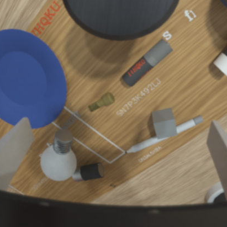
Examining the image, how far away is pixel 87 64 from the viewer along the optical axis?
0.791 ft

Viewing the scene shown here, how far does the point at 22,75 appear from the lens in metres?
0.251

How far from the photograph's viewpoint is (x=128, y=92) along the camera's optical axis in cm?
25.7

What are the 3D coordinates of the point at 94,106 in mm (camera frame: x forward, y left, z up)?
(260, 24, 9)

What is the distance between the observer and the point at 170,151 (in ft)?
1.009

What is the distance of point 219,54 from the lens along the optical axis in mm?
216

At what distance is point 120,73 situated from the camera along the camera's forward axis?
0.244m

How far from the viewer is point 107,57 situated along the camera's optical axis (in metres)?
0.234

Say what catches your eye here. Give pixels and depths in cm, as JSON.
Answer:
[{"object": "battery", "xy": [147, 62], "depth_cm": 21.5}, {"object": "plate", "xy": [20, 78], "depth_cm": 25.4}, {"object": "pen", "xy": [154, 138], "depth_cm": 28.6}, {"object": "bolt", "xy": [101, 102], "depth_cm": 25.5}, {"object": "can", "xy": [120, 5], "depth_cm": 9.4}, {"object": "cube", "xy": [164, 123], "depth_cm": 24.6}]

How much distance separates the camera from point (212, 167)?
32.5 centimetres

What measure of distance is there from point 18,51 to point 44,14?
58 mm

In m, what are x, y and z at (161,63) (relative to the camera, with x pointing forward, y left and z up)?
(0.232, -0.057, 0.060)
